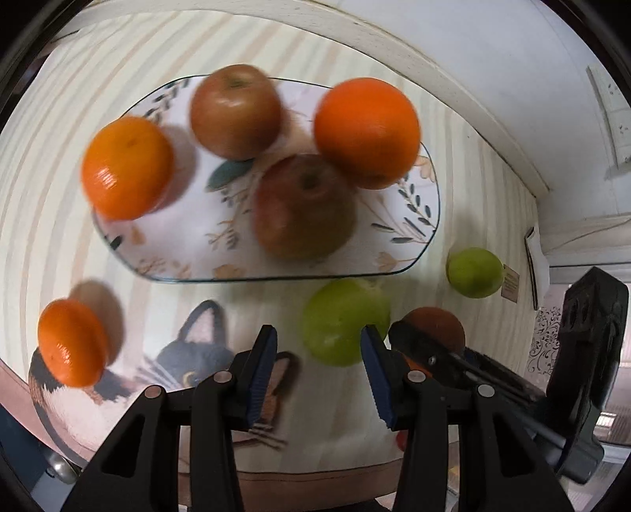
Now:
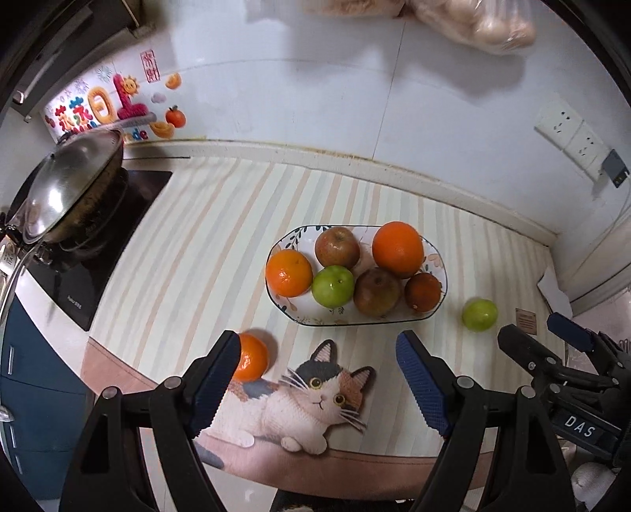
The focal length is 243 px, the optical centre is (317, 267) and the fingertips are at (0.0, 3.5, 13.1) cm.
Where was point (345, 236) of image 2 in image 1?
[252, 79]
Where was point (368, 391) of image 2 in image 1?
[287, 392]
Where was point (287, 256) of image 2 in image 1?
[118, 132]
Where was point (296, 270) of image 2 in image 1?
[129, 161]
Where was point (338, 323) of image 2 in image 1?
[222, 277]
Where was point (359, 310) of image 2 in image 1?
[264, 247]
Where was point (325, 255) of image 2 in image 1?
[201, 119]
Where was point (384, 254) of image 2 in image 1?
[340, 130]
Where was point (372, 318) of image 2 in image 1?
[295, 266]
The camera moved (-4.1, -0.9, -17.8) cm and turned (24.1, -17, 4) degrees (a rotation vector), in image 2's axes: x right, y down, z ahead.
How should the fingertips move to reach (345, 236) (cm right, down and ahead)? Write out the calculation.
Match in image 1: (252, 79)
Lens distortion: too large to triangulate
Estimated depth ~ 31.8 cm
Right of the camera = (x - centre x) * depth / focal length = (345 - 317) * 31.8 / 243 = 3.7 cm
Down from the camera = (y - centre y) * depth / focal length = (236 - 267) * 31.8 / 243 = -4.1 cm
Offset = (right, down, depth) - fingertips = (3.7, -4.1, 31.8) - (0.0, 3.5, 13.1) = (3.7, -7.6, 18.7) cm
Between the fingers? no
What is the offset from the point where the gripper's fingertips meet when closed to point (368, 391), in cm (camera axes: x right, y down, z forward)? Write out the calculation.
Match in image 1: (287, 392)
Lens distortion: large, but it mostly cancels out here
With the camera's turn undone = (287, 392) rotated by (-24.1, 17, -4) degrees = (381, 575)
Disparity in y = 575 - 391 = 184 px
Pixels from centre = 575 - 267 = 308 px
Depth = (focal length * move down - pixels from centre * move ahead) / disparity = (243 * (-0.9) - 308 * (-17.8)) / 184 = (-218.7 - (-5482.4)) / 184 = 5263.7 / 184 = 28.6 cm
Right of the camera ~ 6.7 cm
Down from the camera ~ 16.4 cm
Offset = (right, down, depth) - fingertips = (6.7, 16.4, 28.6) - (0.0, 3.5, 13.1) = (6.7, 12.9, 15.5) cm
Between the fingers? no
